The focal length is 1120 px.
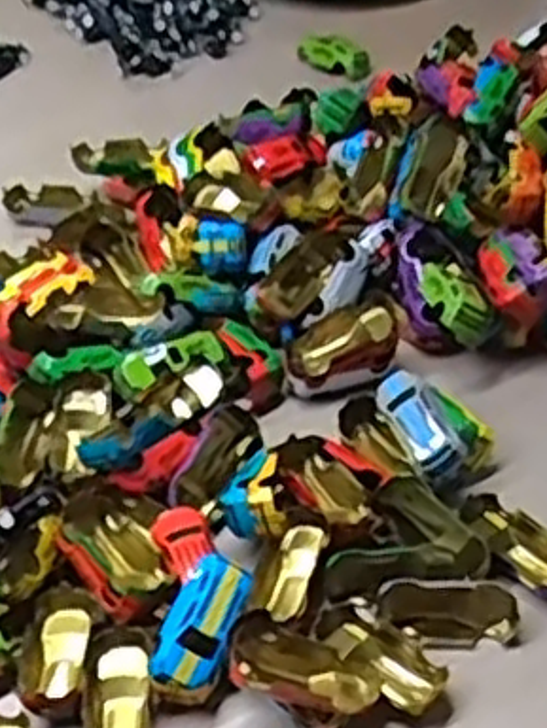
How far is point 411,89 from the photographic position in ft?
2.551

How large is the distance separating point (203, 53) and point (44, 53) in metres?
0.130

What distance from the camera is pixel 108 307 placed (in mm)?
672

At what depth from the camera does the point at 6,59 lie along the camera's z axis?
3.196 ft

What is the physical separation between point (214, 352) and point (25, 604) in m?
0.185

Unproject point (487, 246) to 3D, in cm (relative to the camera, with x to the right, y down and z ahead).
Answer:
(12.5, -6.6, 66.9)

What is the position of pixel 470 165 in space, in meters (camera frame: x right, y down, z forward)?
(0.123, -0.120, 0.724)

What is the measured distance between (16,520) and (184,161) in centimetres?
30.7

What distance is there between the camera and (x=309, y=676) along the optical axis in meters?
0.476

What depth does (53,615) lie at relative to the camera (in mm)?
525

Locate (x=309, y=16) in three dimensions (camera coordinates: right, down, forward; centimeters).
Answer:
(3.2, -28.4, 100.5)

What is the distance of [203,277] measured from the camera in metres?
0.681

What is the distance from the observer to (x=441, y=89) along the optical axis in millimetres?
775

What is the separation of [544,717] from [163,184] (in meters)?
0.414

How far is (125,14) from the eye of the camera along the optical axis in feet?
3.271

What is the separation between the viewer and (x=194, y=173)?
0.744m

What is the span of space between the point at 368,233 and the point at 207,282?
103 mm
